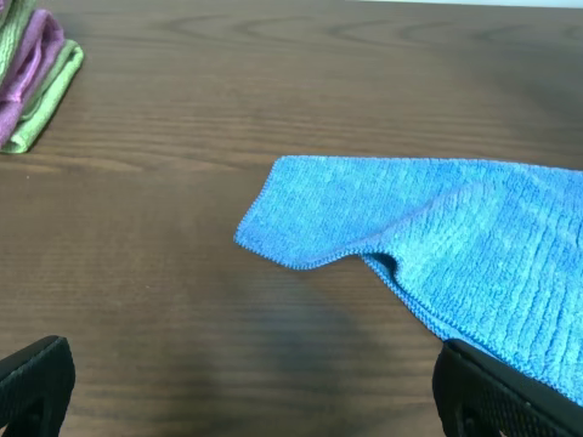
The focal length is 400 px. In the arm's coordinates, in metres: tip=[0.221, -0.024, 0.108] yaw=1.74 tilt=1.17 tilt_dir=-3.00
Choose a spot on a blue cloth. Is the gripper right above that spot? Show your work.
Blue cloth: at (494, 240)
Spot straight below the gripper: below the image
Error right in the image ≈ 0.175 m
Error up in the image ≈ 0.129 m
Image right, in the arm's axes = (cos(yaw), sin(yaw)) = (cos(1.74), sin(1.74)) = (-0.168, 0.986)
Image up, in the arm's axes = (-sin(yaw), cos(yaw)) = (-0.986, -0.168)
Move = error right · image right + error up · image up = 0.175 · (-0.168, 0.986) + 0.129 · (-0.986, -0.168) = (-0.157, 0.151) m
New position = tip + move = (0.221, -0.024) + (-0.157, 0.151) = (0.064, 0.127) m
Length of the move = √((-0.157)² + 0.151²) = 0.218 m
Lined up (within 0.02 m)? 0.218 ≥ 0.02, so no
